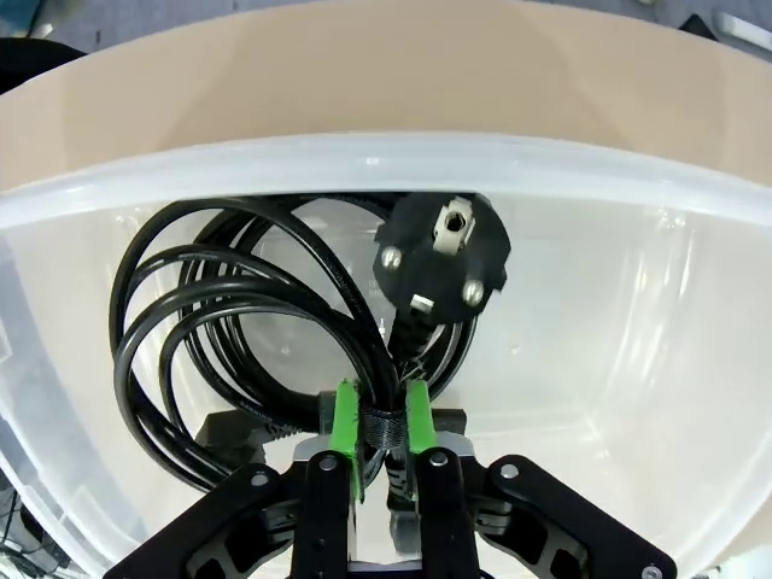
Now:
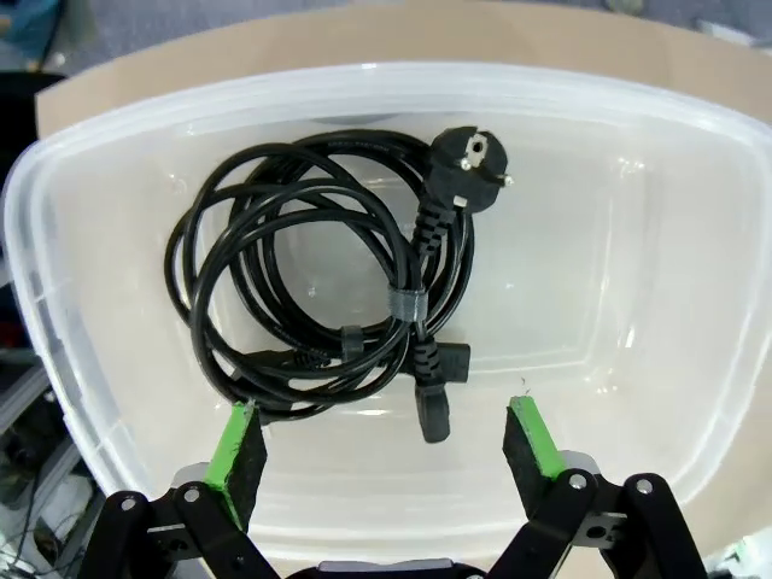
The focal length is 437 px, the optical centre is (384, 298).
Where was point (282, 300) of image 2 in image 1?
[250, 368]
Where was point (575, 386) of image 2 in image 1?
[576, 448]
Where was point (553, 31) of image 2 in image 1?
[595, 49]
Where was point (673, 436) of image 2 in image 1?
[673, 520]
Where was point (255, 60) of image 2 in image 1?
[219, 71]
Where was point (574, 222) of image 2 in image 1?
[597, 283]
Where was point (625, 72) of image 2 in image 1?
[675, 106]
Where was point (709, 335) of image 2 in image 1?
[730, 432]
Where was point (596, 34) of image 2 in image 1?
[646, 56]
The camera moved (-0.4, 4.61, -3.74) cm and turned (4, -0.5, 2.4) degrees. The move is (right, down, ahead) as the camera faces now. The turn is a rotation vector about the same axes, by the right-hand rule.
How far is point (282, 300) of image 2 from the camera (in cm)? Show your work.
In image 1: (250, 368)
Lens distortion: small
With the camera's turn undone = (250, 368) rotated by (-4, 0.5, -2.4) degrees = (256, 405)
Parallax in y = 405 - 300 = 105 px
Pixels from centre = 405 - 298 = 107 px
Depth = (focal length · move down - pixels from centre · move ahead) / parallax = (437 · 4.61 - 107 · (-3.74)) / 105 = (2014.57 - (-400.18)) / 105 = 2414.75 / 105 = 23.0 cm
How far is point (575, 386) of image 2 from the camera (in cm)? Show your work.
In image 1: (576, 448)
Lens distortion: too large to triangulate
Depth by eye ≈ 27.6 cm
